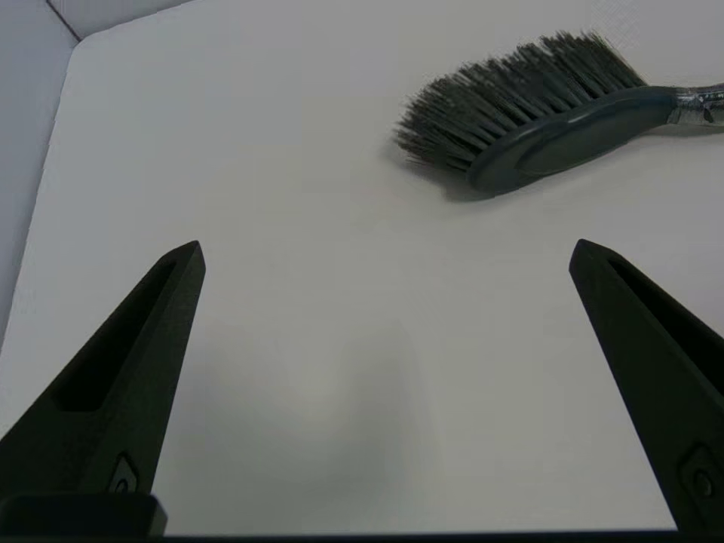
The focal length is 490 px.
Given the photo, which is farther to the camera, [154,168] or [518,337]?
[154,168]

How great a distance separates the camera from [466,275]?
29.5cm

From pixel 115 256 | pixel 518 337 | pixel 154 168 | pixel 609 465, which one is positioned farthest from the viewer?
pixel 154 168

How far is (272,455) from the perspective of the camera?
269mm

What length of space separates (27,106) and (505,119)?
436 mm

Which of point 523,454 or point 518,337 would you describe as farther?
point 518,337

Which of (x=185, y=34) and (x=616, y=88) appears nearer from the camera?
(x=616, y=88)

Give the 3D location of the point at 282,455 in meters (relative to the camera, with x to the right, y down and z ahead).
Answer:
(-0.044, 0.102, 0.267)

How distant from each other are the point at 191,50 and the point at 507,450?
45.0 cm

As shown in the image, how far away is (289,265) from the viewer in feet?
1.073

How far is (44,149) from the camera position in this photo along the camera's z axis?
463 mm

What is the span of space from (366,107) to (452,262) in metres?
0.157

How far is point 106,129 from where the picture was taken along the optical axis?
445mm

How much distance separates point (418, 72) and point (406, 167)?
0.096m

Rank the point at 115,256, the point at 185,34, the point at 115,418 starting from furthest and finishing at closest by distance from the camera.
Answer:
the point at 185,34
the point at 115,256
the point at 115,418

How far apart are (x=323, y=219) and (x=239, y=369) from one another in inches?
4.53

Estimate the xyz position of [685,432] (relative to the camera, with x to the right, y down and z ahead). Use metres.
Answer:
(0.053, 0.026, 0.079)

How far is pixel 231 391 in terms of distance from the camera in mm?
292

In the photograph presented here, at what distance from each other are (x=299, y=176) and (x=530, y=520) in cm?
26.5

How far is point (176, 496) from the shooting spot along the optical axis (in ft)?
0.883

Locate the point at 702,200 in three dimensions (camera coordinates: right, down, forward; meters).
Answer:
(0.199, -0.041, 0.284)

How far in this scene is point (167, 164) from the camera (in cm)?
40.3

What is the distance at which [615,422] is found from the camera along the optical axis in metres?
0.239
